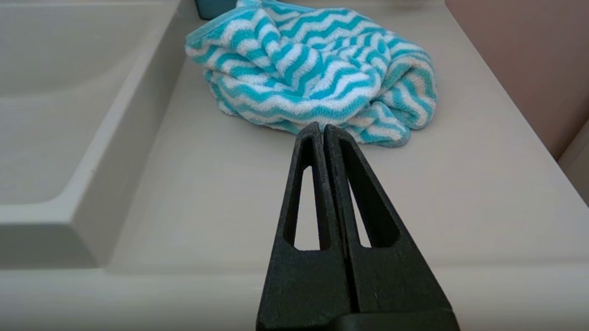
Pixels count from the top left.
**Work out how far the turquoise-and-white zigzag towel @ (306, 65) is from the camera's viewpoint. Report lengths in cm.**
30.7 centimeters

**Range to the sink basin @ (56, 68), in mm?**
473 millimeters

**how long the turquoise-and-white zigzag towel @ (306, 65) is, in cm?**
23.5 centimeters

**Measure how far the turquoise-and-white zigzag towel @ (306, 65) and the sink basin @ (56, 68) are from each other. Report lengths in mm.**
362 millimeters

